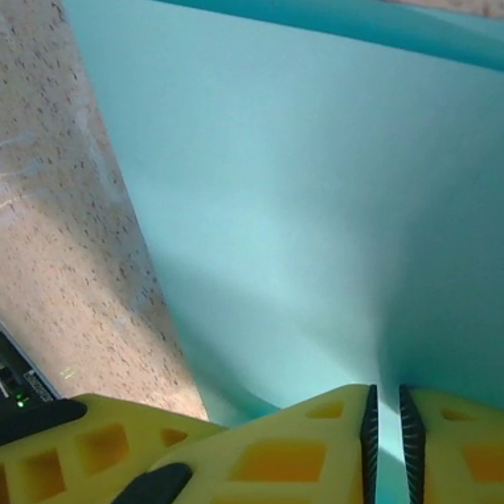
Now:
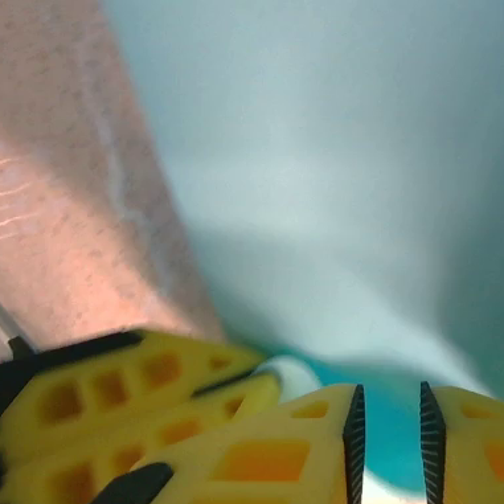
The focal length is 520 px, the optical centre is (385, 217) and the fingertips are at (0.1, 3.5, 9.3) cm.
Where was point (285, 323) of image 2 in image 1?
[252, 373]
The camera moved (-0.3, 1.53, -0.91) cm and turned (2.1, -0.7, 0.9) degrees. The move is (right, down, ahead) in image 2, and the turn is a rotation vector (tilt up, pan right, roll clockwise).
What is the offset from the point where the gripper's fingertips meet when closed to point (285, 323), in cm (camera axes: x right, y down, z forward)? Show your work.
In image 1: (252, 373)
Lens distortion: small
Corrected for the turn = (252, 373) rotated by (-2.1, 0.7, -0.9) degrees = (260, 396)
Parallax in y = 396 - 323 = 73 px
Pixels from centre = 396 - 217 = 179 px
Depth = (focal length * move down - pixels from centre * move ahead) / parallax = (520 * 1.53 - 179 * (-0.91)) / 73 = (795.6 - (-162.89)) / 73 = 958.49 / 73 = 13.1 cm
Right of the camera = (x - centre x) * depth / focal length = (285 - 385) * 13.1 / 520 = -2.5 cm
Down from the camera = (y - centre y) * depth / focal length = (323 - 217) * 13.1 / 520 = 2.7 cm
Offset = (right, down, depth) - fingertips = (-2.5, 2.7, 13.1) - (0.1, 3.5, 9.3) = (-2.6, -0.8, 3.8) cm
Between the fingers? no
